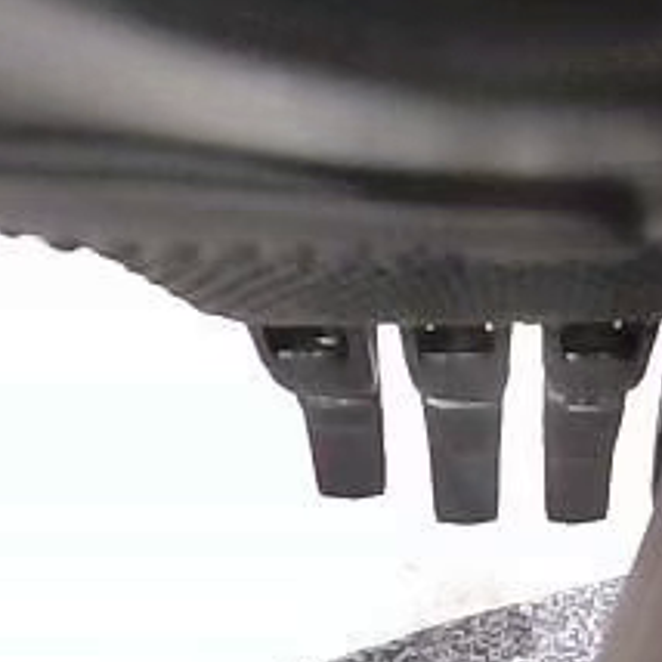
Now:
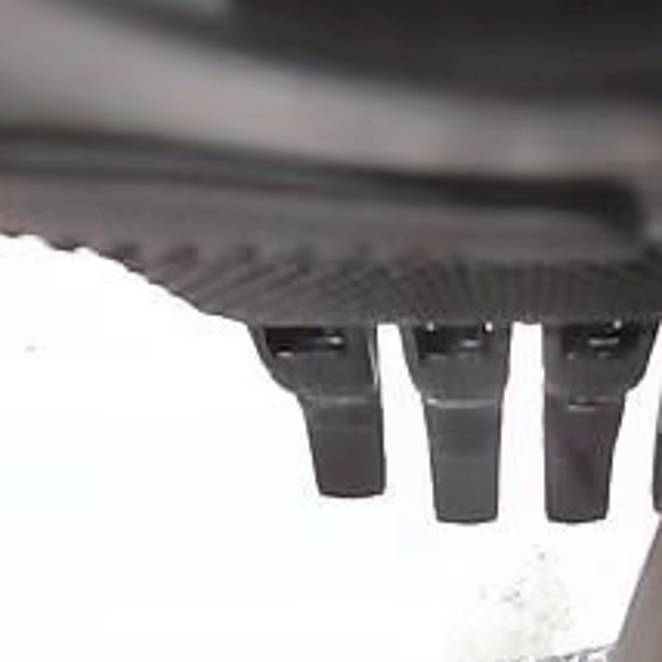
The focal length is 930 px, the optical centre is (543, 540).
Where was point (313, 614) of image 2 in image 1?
[214, 585]
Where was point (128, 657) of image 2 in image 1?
[23, 633]
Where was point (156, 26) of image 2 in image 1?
on the gripper
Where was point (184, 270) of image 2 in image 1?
on the gripper
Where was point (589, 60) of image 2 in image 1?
on the gripper
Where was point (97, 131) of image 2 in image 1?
on the gripper
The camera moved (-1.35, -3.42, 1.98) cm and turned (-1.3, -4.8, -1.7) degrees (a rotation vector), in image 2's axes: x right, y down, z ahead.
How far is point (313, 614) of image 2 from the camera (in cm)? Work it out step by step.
In image 1: (214, 585)
Lens distortion: small
With the camera's turn undone = (214, 585) rotated by (1.3, 4.8, 1.7) degrees = (299, 555)
Shift in y = 555 - 614 = -59 px
Pixels from centre = 555 - 540 = 15 px
Depth = (focal length · move down - pixels from centre · move ahead) / shift = (930 · (-3.42) - 15 · 1.98) / (-59) = (-3180.6 - 29.7) / (-59) = -3210.3 / (-59) = 54.4 cm
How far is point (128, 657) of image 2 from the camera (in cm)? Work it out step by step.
In image 1: (23, 633)
Lens distortion: small
With the camera's turn undone = (23, 633) rotated by (1.3, 4.8, 1.7) degrees = (120, 595)
Shift in y = 595 - 657 = -62 px
Pixels from centre = 595 - 540 = 55 px
Depth = (focal length · move down - pixels from centre · move ahead) / shift = (930 · (-3.42) - 55 · 1.98) / (-62) = (-3180.6 - 108.9) / (-62) = -3289.5 / (-62) = 53.1 cm
